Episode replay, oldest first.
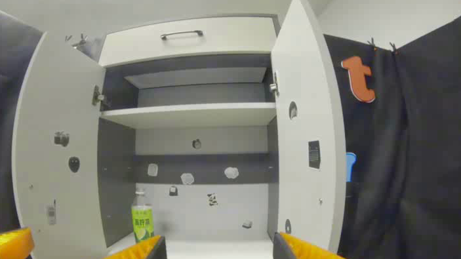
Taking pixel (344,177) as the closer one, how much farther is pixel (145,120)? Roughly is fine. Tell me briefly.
Around 401mm, I think.

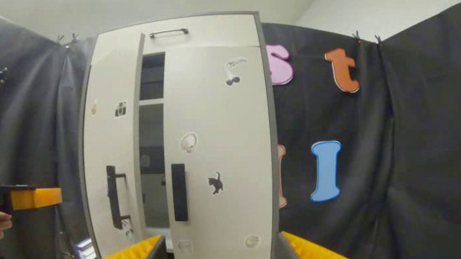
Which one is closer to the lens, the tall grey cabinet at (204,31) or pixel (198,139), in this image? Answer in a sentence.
Pixel (198,139) is nearer the lens.

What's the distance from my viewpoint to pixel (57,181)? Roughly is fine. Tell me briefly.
Around 834mm.

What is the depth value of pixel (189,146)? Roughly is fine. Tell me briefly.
Approximately 476mm.

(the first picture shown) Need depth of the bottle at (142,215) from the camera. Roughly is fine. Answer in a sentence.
It's roughly 521mm from the lens.

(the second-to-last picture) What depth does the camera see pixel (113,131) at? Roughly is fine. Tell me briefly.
Maybe 579mm.

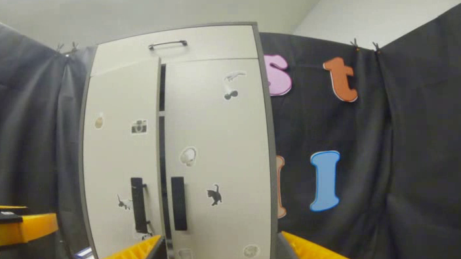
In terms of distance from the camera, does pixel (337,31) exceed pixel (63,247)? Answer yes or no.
yes

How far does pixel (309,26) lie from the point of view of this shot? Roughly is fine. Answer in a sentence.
The depth is 1952mm.

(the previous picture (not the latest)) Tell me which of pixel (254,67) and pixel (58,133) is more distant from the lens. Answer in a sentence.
My answer is pixel (58,133).

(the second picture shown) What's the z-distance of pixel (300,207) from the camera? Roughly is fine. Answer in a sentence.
Its depth is about 901mm.

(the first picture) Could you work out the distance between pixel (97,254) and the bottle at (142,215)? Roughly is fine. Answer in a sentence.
They're about 194mm apart.

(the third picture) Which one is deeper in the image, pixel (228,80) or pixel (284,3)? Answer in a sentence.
Pixel (284,3) is the farther one.

